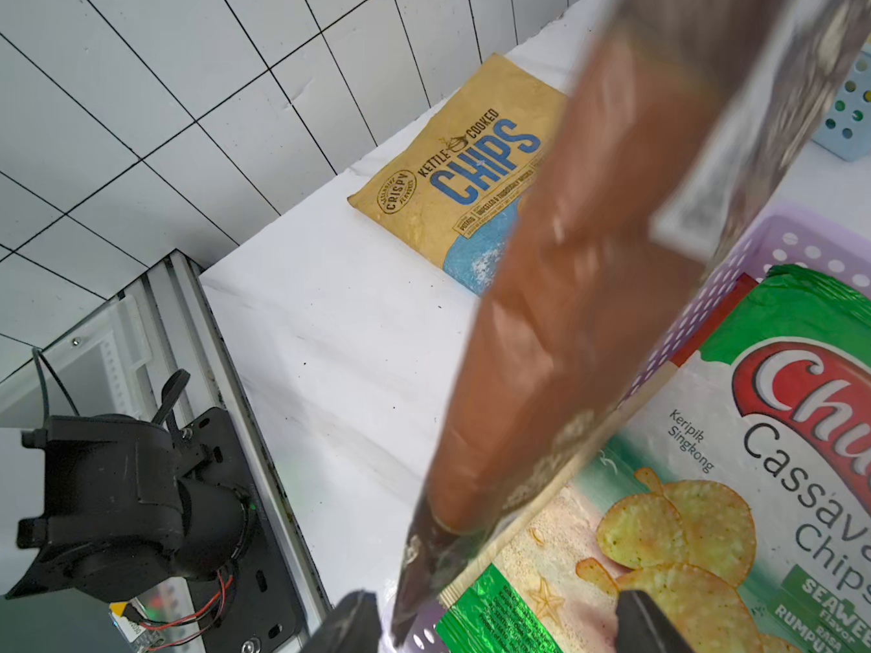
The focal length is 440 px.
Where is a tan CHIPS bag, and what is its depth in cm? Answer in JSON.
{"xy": [449, 189], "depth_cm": 40.1}
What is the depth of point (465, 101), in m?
0.450
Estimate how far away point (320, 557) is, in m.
0.333
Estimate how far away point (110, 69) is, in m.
0.353
